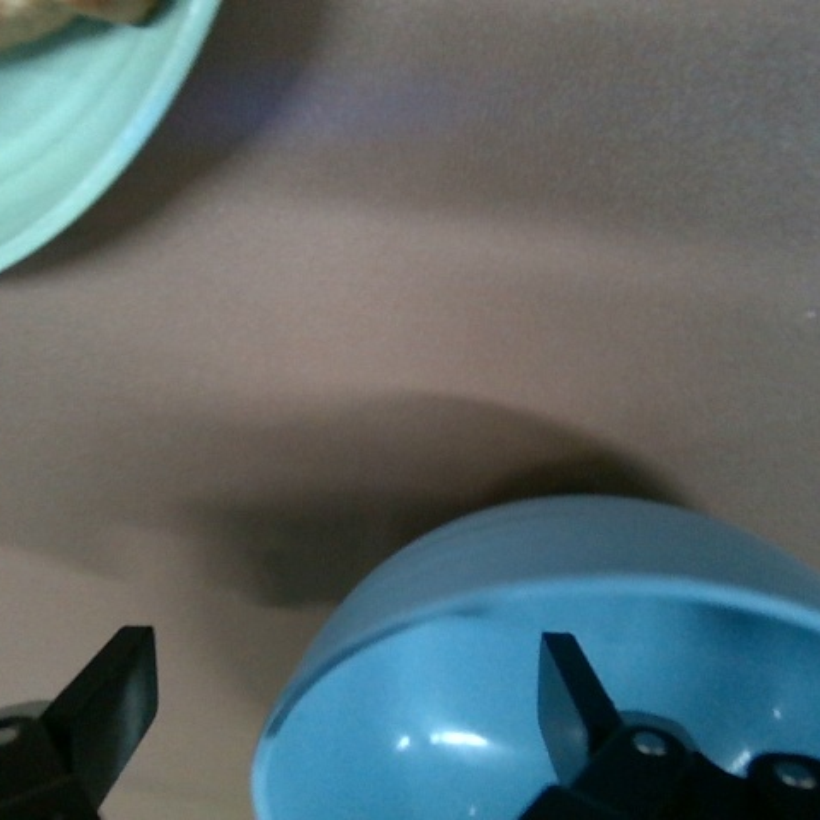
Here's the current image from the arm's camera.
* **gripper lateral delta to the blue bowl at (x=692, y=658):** 8.7 centimetres right
